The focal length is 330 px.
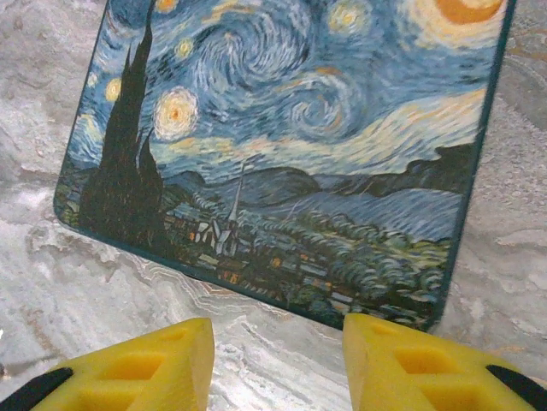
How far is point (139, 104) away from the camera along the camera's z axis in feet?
0.484

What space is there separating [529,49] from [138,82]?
18.6 cm

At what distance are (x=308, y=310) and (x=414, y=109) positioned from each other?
72 mm

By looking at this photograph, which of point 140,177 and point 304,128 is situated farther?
point 140,177

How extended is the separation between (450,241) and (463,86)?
4.7 cm

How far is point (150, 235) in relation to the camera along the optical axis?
136 mm

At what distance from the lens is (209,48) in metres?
0.136

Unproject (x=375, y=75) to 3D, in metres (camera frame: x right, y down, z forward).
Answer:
(0.033, -0.043, 0.110)

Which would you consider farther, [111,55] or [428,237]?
[111,55]

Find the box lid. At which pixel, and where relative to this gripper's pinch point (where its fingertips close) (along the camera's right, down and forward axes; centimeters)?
(291,136), offset (0.5, -6.0, 2.5)

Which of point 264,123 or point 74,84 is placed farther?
point 74,84

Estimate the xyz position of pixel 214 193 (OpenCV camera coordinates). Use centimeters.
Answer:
(-2.3, -0.5, 12.7)

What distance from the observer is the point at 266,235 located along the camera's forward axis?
0.117m

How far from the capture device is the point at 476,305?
0.508 feet

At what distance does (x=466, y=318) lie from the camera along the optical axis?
156 millimetres

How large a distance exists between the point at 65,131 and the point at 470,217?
0.988 feet

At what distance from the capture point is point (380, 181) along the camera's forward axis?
0.106m

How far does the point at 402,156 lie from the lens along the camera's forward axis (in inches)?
4.10
